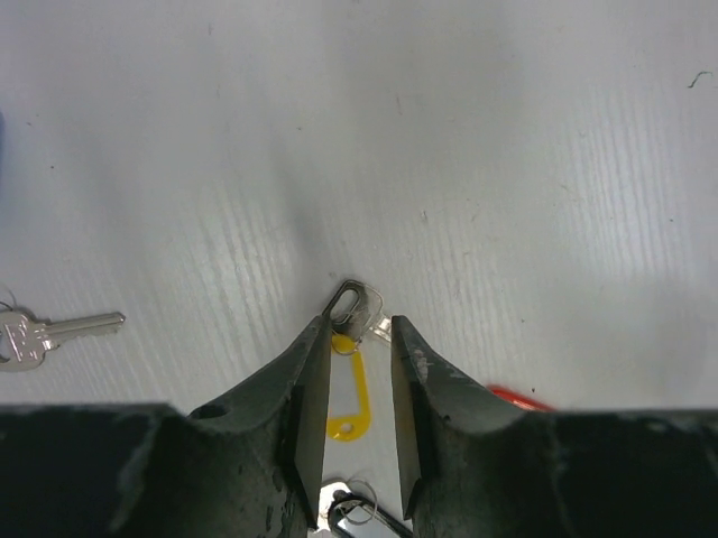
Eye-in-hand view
<question>Distance, please: fingertips to the yellow-tagged key. (Unit: centimetres) Just the number.</question>
<answer>6.3</answer>
